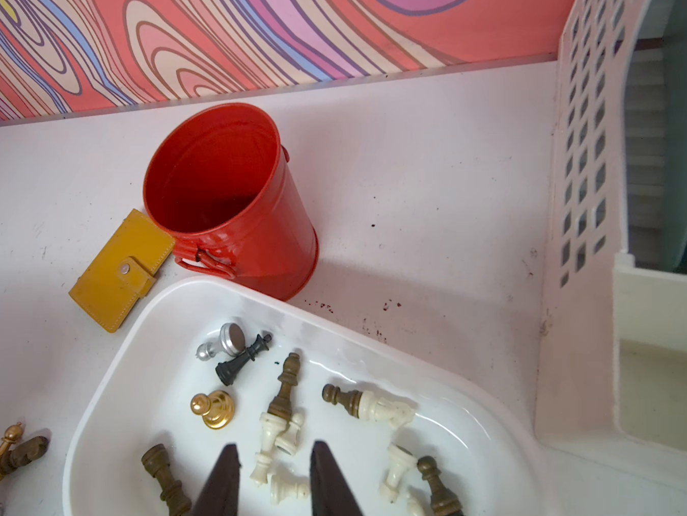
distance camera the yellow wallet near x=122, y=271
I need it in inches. ~11.8 inches
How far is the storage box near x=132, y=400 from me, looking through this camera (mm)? ~226 millimeters
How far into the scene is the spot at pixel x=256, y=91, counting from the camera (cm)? ~42.7 centimeters
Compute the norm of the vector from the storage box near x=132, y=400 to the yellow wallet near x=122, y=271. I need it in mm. ~129 millimeters
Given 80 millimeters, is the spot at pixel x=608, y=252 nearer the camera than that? no
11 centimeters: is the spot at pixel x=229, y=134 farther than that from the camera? yes
